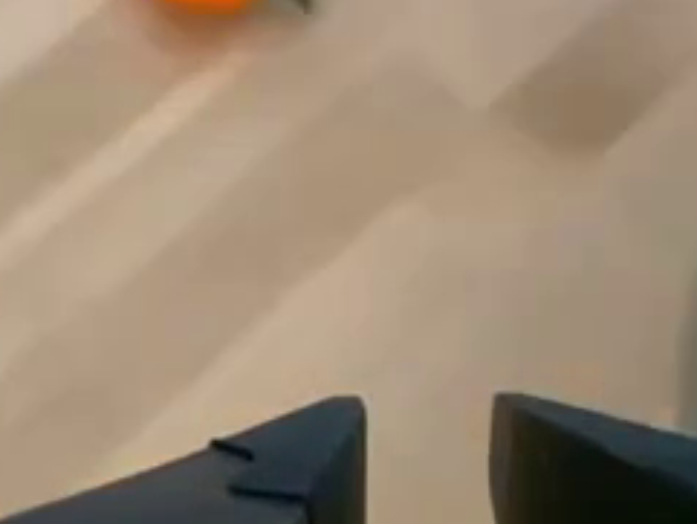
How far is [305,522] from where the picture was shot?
0.203ft

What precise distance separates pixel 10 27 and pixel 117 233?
0.320 ft

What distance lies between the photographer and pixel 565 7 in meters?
0.434

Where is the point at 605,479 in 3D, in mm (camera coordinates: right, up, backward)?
(21, -18, -77)

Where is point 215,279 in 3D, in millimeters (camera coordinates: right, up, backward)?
(-52, -7, -366)

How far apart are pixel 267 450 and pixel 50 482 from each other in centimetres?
28.1

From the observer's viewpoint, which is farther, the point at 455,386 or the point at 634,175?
the point at 634,175

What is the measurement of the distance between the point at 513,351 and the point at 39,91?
8.57 inches

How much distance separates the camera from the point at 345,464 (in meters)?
0.082

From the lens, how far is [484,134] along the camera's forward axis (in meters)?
0.407

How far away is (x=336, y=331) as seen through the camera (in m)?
0.370

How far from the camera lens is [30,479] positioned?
33.2cm

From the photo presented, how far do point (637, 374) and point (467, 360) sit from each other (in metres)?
0.074

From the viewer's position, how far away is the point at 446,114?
1.334 ft

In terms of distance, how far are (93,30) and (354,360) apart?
6.79 inches

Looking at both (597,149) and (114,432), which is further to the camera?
(597,149)

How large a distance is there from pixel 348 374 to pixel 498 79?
150mm

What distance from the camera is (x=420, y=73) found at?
0.410 m

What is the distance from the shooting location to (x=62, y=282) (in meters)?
0.355

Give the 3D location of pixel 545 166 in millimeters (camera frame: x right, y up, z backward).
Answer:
(85, 41, -408)
